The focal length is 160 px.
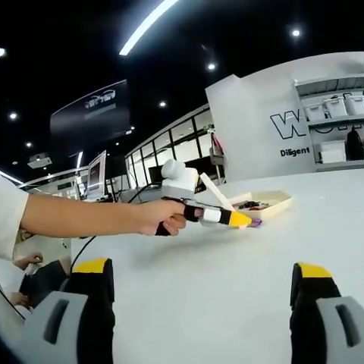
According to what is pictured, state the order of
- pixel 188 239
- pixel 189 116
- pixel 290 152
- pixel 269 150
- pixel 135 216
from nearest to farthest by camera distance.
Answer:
pixel 135 216 < pixel 188 239 < pixel 290 152 < pixel 269 150 < pixel 189 116

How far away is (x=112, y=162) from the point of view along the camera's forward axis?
257.8 centimetres

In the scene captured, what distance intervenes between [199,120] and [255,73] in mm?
1925

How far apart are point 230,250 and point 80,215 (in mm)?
279

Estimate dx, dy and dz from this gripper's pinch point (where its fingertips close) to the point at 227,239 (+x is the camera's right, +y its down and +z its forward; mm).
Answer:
(67, 54, 179)

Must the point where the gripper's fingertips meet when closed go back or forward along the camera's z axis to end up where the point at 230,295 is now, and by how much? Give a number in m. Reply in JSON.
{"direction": "forward", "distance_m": 0.024}

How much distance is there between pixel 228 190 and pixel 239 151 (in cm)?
209.8

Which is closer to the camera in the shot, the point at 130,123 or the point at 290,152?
the point at 130,123

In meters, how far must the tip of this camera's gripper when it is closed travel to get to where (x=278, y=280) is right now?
0.108

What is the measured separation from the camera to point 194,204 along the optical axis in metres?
0.287

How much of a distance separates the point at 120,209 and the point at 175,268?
0.467ft

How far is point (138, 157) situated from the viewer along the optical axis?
5.498 meters

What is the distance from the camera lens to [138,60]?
6.456 ft

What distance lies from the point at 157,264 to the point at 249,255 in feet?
0.538

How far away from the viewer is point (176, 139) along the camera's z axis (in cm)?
448.4

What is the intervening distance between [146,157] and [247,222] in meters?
5.372

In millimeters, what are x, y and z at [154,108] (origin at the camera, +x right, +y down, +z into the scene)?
(-761, -1936, 3843)

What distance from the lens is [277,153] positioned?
2.293 m

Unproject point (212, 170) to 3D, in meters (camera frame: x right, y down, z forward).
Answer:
(0.598, -0.232, 3.084)

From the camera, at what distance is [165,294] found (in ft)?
0.573

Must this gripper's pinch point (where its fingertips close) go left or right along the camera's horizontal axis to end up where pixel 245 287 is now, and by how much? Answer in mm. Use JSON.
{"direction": "right", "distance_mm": 49}

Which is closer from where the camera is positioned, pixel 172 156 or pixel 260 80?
pixel 260 80

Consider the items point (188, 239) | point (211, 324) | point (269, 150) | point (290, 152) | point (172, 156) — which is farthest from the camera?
point (172, 156)

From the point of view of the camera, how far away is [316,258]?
14.1 centimetres

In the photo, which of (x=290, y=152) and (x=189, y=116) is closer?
(x=290, y=152)

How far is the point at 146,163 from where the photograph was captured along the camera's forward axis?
543.9 centimetres

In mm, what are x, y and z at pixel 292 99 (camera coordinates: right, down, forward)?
(1741, -1402, 1873)
